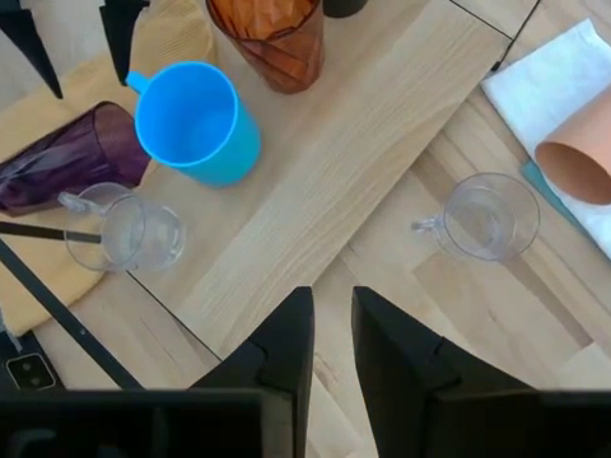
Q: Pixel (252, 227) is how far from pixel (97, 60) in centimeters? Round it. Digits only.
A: 29
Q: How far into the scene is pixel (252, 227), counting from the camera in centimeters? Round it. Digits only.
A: 40
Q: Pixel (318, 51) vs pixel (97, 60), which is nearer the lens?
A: pixel (318, 51)
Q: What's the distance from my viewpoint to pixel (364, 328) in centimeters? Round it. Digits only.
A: 9
